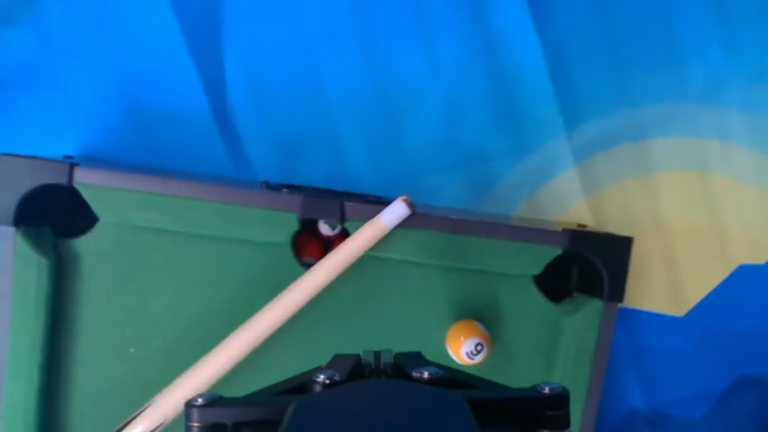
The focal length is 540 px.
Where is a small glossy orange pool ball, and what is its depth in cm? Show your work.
Position in the image: (468, 337)
Endpoints: (451, 326), (484, 359)
Size in pixels = sqrt((484 - 451)**2 + (359 - 326)**2) = 47 px
True size ~ 2.5 cm
Distance from the camera = focal length * true size / size in pixels = 540 * 2.5 / 47 = 28.7 cm
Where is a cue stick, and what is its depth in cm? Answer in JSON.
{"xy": [193, 383], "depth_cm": 29.1}
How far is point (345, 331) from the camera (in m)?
0.324
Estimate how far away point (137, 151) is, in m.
0.361
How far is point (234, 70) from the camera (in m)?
0.358
